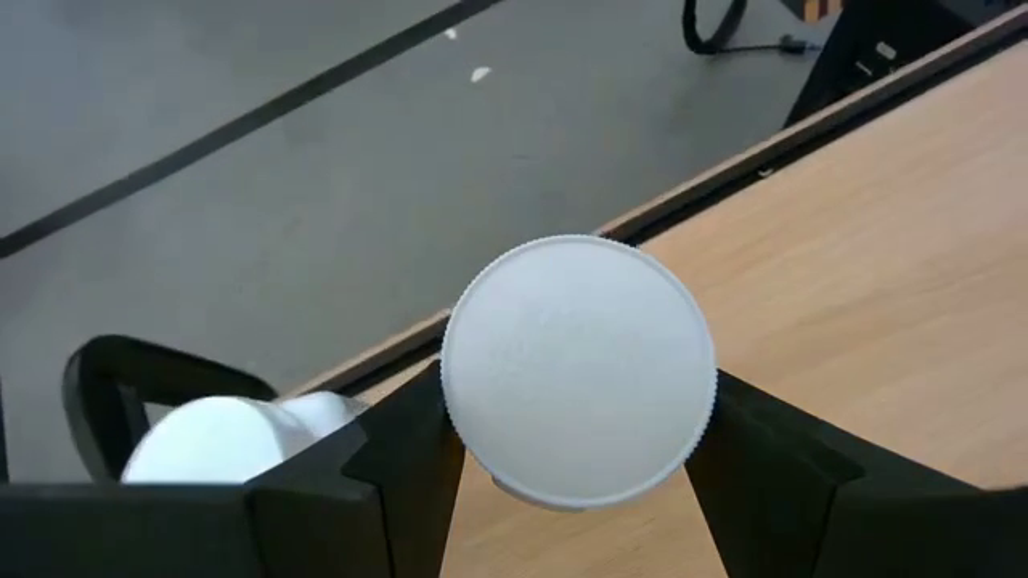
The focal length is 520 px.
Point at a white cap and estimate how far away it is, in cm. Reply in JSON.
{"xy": [580, 368], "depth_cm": 8.2}
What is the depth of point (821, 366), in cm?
17.4
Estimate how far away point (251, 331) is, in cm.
123.8
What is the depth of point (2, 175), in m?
1.518
